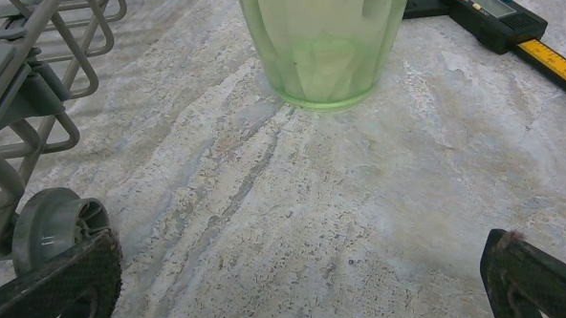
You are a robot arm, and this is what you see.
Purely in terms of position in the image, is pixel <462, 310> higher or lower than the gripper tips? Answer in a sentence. Pixel <462, 310> is lower in the image.
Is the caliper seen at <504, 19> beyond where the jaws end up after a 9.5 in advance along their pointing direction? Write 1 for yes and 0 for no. 0
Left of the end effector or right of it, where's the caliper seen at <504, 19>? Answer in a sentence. Compared with the jaws, the caliper seen at <504, 19> is off to the right.
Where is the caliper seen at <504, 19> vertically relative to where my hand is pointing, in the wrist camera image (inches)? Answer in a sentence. The up/down move of the end effector in its own frame that lines it up with the caliper seen at <504, 19> is 1.2 in up.
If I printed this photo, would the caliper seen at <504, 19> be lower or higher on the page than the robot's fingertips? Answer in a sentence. The caliper seen at <504, 19> is higher in the photo.
